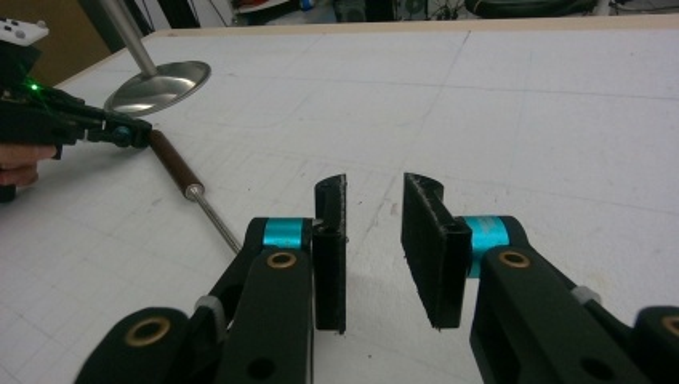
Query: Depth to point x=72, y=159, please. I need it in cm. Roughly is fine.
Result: 38 cm
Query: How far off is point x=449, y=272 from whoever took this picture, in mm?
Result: 76 mm
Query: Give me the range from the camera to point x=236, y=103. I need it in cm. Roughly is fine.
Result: 39 cm
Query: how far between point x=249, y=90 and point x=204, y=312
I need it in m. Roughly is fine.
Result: 0.39 m
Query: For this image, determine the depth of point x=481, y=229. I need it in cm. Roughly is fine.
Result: 8 cm
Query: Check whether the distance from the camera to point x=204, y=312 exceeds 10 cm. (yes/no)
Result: no
